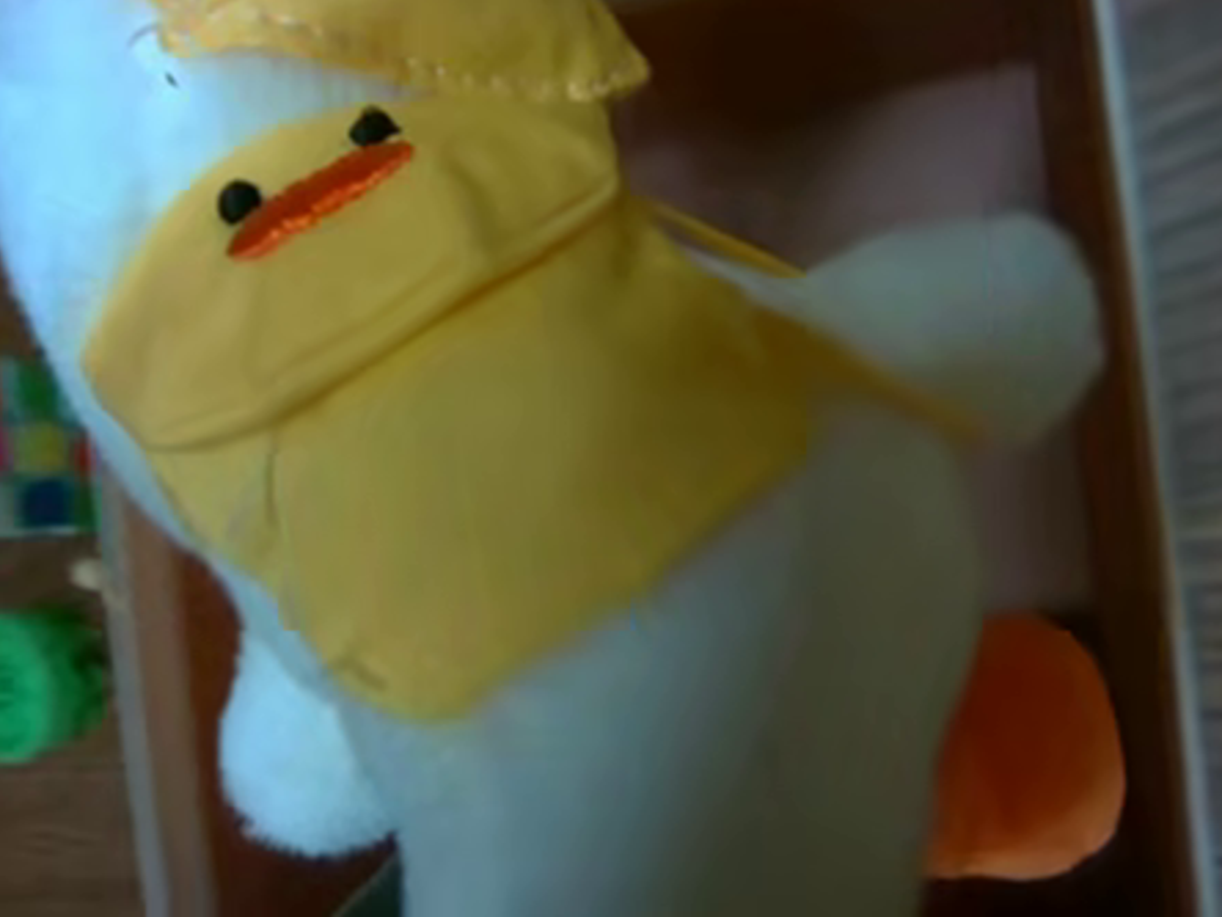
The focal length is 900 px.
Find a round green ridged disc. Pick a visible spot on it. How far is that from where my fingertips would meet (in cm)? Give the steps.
Where the fingertips would meet: at (620, 745), depth ≈ 9.5 cm
Round green ridged disc: at (28, 695), depth ≈ 31.0 cm
Forward = object depth - fingertip depth = 31.0 - 9.5 = 21.5 cm
Right of the fingertips ≈ -20.8 cm
Down from the fingertips ≈ 6.2 cm
Distance = √(forward² + right² + down²) = √(21.5² + (-20.8)² + 6.2²) = 30.6 cm
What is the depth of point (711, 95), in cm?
21.4
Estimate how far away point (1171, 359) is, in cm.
19.7
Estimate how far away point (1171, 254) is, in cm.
19.6
